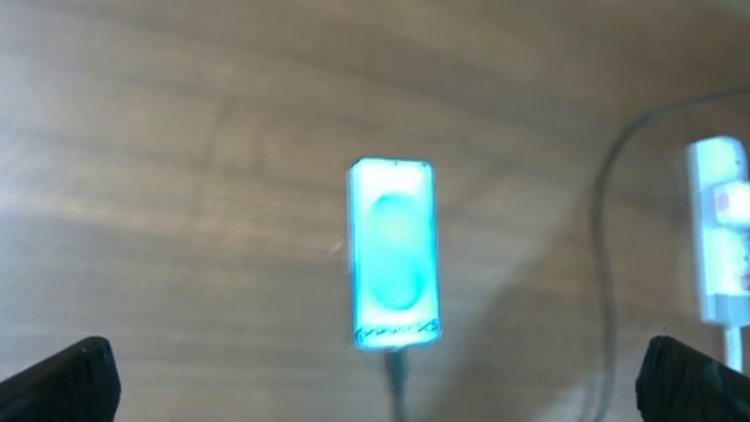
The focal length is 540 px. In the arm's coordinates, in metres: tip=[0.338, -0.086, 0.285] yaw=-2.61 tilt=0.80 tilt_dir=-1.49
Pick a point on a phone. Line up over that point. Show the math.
Phone: at (390, 183)
Going straight down, the gripper lands at: (197, 323)
Error right in the image: about 0.136 m
Error up in the image: about 0.108 m
Image right, in the arm's axes = (cos(yaw), sin(yaw)) = (cos(-2.61), sin(-2.61)) = (-0.862, -0.507)
Image up, in the arm's axes = (-sin(yaw), cos(yaw)) = (0.507, -0.862)
Move = error right * image right + error up * image up = 0.136 * (-0.862, -0.507) + 0.108 * (0.507, -0.862) = (-0.062, -0.162) m
Target = tip + move = (0.338, -0.086) + (-0.062, -0.162) = (0.276, -0.248) m
Length of the move = sqrt((-0.062)^2 + (-0.162)^2) = 0.173 m
Lined up to begin with (within 0.02 m)? 0.173 >= 0.02, so no
